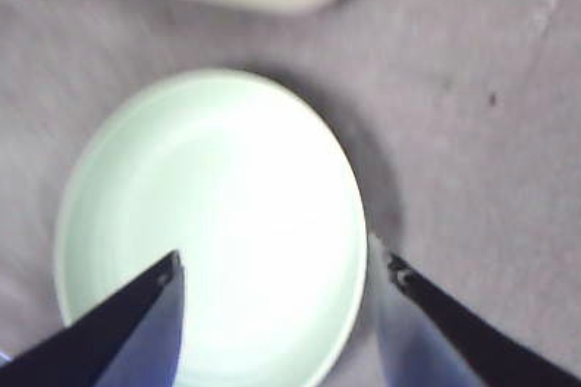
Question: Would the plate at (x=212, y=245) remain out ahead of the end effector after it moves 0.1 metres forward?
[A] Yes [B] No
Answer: A

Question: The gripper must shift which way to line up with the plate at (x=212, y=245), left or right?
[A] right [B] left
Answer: B

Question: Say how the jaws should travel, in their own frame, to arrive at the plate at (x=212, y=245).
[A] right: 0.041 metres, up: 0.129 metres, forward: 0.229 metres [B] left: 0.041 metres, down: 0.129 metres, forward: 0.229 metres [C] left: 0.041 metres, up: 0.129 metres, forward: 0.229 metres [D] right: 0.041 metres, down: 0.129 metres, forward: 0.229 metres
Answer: B

